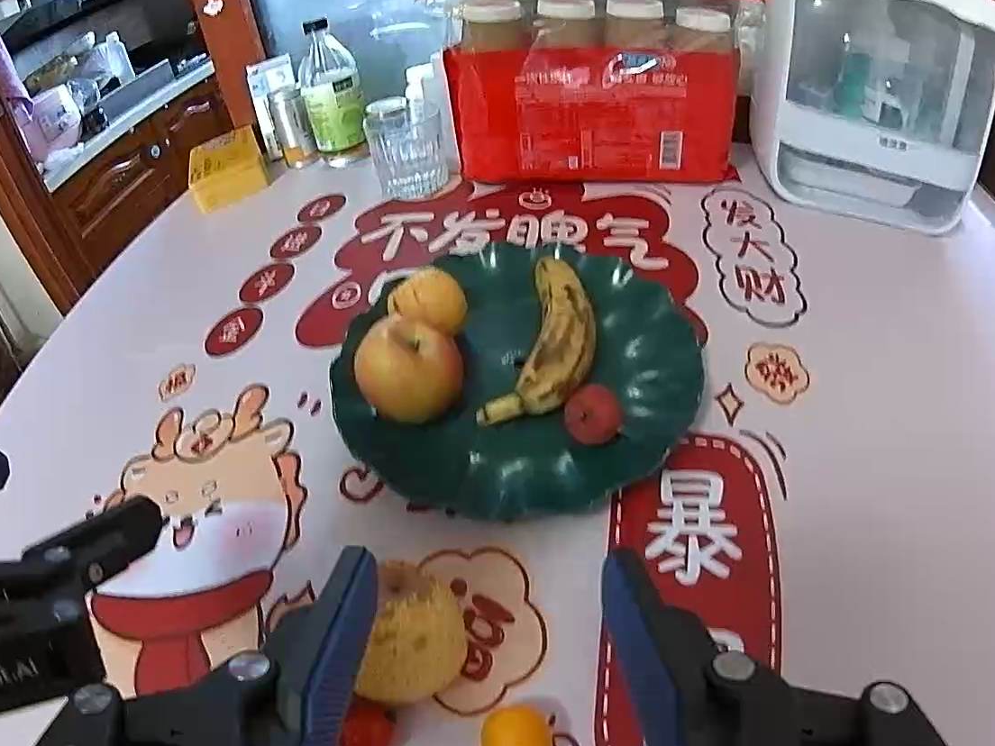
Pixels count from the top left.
**Which fits the blank to make this true, farther from or closer to: 'the small red fruit near (593,413) is ___ the camera than the rough yellow pear'? Answer in JSON.**
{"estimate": "farther from"}

**If pixel rows were numbered from the bottom of the photo upward, which of the small red fruit near (593,413) or the rough yellow pear would sit on a lower-numbered row? Answer in JSON.**
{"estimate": "the rough yellow pear"}

**To line the small red fruit near (593,413) up vertically with the apple in the picture, must the small red fruit near (593,413) slide to the left? Answer in JSON.**
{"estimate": "yes"}

**From the camera's view, which side of the apple should you push, left or right, to slide it away from the small red fruit near (593,413)? Answer in JSON.**
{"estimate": "right"}

